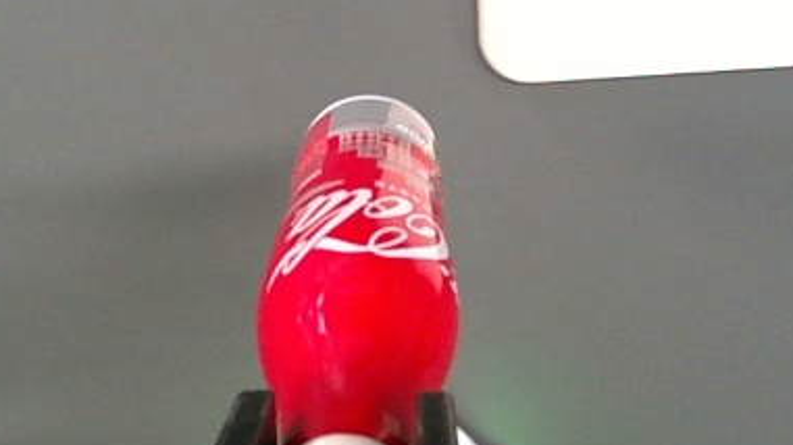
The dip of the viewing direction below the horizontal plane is 66°.
